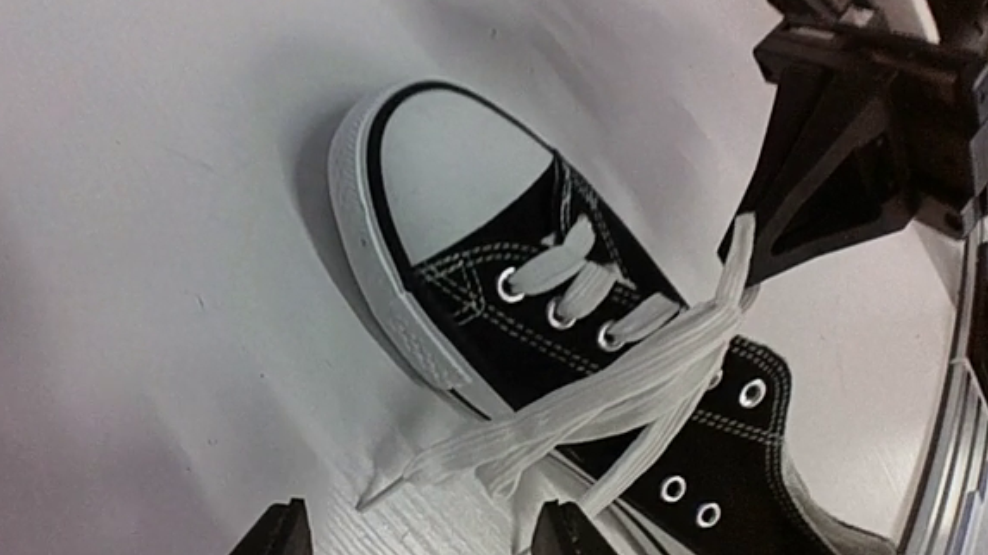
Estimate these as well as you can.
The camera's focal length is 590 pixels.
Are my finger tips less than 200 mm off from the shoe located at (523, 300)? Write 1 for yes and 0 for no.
1
